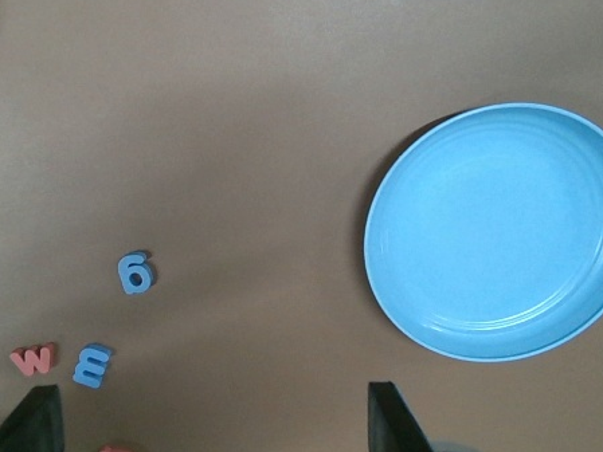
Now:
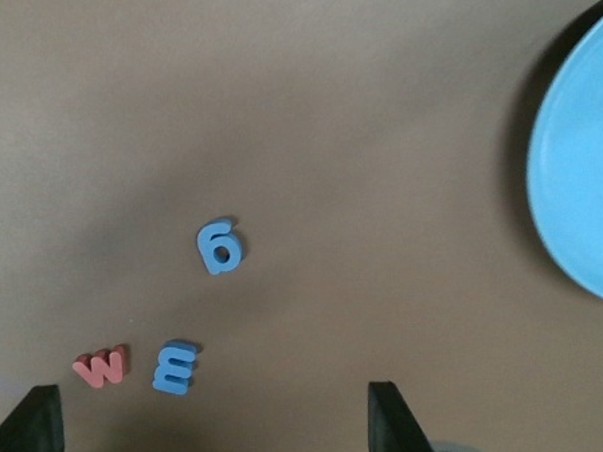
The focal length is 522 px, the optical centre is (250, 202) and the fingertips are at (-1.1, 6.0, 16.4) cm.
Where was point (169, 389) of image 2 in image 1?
[86, 383]
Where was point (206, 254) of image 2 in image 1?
[123, 277]
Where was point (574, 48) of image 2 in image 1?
[403, 152]
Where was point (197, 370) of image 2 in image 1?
[109, 369]
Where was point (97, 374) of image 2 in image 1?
[29, 365]
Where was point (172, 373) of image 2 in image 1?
[89, 370]
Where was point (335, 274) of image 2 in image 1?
[223, 304]
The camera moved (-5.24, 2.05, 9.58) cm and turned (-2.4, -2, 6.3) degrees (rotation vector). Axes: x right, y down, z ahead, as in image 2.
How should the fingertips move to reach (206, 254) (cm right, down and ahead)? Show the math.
In image 1: (123, 277)
Lens distortion: small
With the camera's turn undone = (123, 277) rotated by (2.4, 2, -6.3) degrees = (150, 267)
Shift in x = 150 - 206 = -56 px
Pixels from centre = 150 - 250 = -100 px
Depth = (focal length × move right - pixels from centre × move ahead) / shift = (522 × (-5.24) - (-100) × 9.58) / (-56) = (-2735.28 - (-958)) / (-56) = -1777.28 / (-56) = 31.7 cm
Right of the camera = (x - centre x) × depth / focal length = (206 - 250) × 31.7 / 522 = -2.7 cm
Down from the camera = (y - centre y) × depth / focal length = (254 - 202) × 31.7 / 522 = 3.2 cm
From the fingertips = (right, down, depth) - fingertips = (-2.7, 3.2, 31.7) - (-1.1, 6.0, 16.4) = (-1.6, -2.8, 15.3) cm
Would the fingertips close on that exact spot? no
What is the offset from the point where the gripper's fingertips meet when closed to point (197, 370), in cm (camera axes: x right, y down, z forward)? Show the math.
In image 1: (109, 369)
Lens distortion: small
With the camera's turn undone = (109, 369) rotated by (2.4, 2, -6.3) degrees = (148, 357)
Shift in x = 148 - 197 = -49 px
Pixels from centre = 148 - 250 = -102 px
Depth = (focal length × move right - pixels from centre × move ahead) / shift = (522 × (-5.24) - (-102) × 9.58) / (-49) = (-2735.28 - (-977.16)) / (-49) = -1758.12 / (-49) = 35.9 cm
Right of the camera ≈ -3.7 cm
Down from the camera ≈ 11.7 cm
From the fingertips = (right, down, depth) - fingertips = (-3.7, 11.7, 35.9) - (-1.1, 6.0, 16.4) = (-2.6, 5.7, 19.5) cm
Would the fingertips close on that exact spot? no
